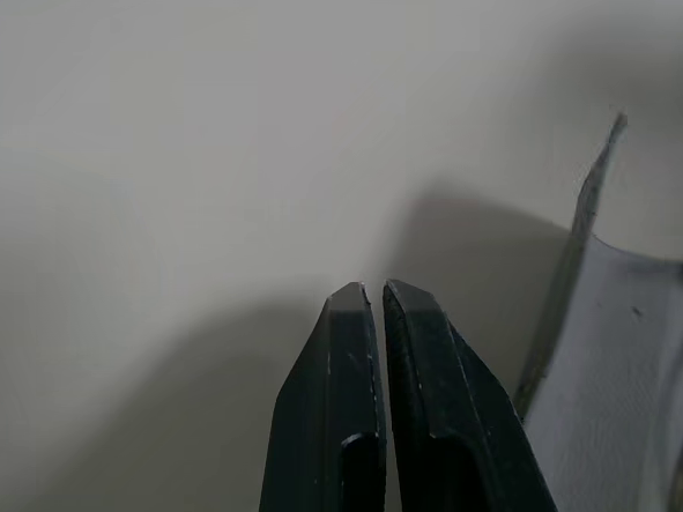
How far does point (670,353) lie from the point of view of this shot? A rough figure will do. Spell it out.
Eleven centimetres.
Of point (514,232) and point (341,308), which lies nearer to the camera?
Point (341,308).
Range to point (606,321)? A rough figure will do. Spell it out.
Eleven centimetres.
